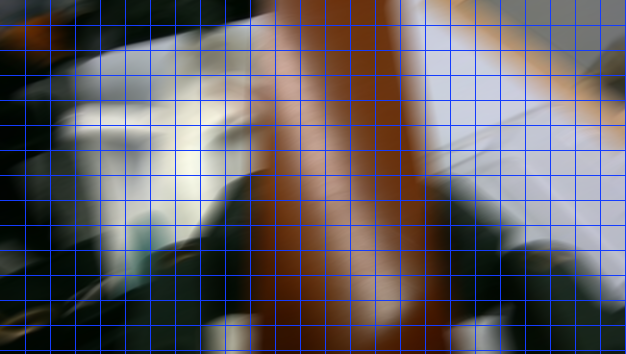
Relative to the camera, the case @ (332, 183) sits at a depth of 8.7 cm.
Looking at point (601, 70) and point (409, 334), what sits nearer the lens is point (409, 334).
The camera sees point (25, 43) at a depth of 23.6 cm.
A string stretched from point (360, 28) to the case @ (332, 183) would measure 6.2 cm.
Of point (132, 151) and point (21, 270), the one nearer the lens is point (132, 151).
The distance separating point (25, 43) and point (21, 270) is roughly 32.1 cm.
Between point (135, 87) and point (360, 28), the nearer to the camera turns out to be point (360, 28).
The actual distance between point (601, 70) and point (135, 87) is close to 146.6 cm.
